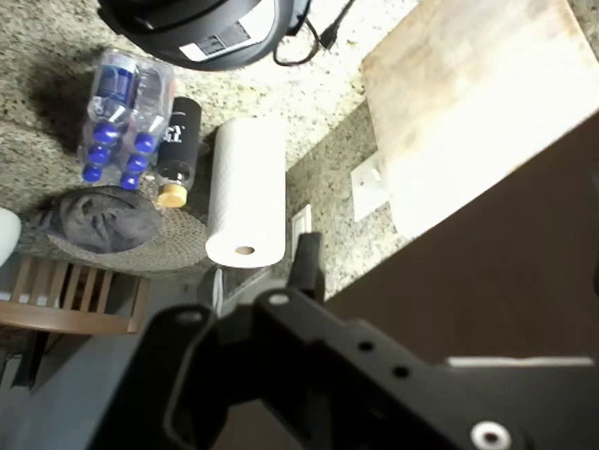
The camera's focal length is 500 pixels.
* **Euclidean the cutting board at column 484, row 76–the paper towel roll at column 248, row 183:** 0.525 metres
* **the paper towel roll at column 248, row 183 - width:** 0.149 metres
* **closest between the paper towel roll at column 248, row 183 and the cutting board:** The cutting board
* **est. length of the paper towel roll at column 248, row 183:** 0.322 metres
